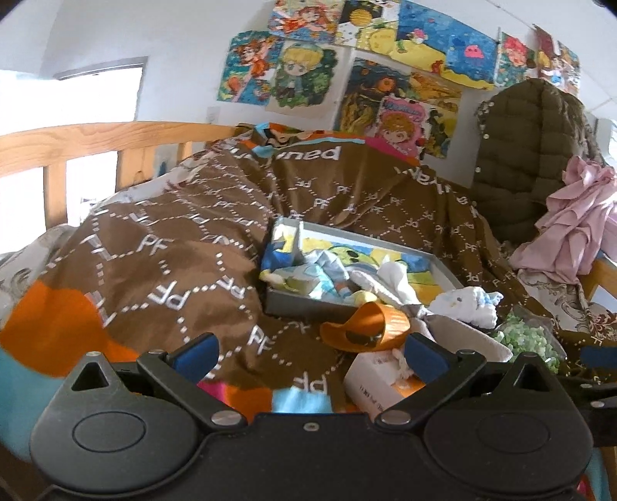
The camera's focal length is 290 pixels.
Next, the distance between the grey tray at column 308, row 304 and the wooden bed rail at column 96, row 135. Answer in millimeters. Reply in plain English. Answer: The grey tray at column 308, row 304 and the wooden bed rail at column 96, row 135 are 438 millimeters apart.
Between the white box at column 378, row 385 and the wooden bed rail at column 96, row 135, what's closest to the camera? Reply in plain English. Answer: The nearer to the camera, of the white box at column 378, row 385 and the wooden bed rail at column 96, row 135, is the white box.
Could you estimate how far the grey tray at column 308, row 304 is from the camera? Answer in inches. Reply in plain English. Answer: The camera is separated from the grey tray at column 308, row 304 by 13.6 inches.
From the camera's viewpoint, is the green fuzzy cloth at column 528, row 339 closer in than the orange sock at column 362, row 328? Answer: no
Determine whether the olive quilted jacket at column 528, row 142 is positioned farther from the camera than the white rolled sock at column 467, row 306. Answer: yes
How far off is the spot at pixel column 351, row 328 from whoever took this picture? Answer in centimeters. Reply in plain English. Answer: The spot at pixel column 351, row 328 lies at roughly 29.7 centimeters from the camera.
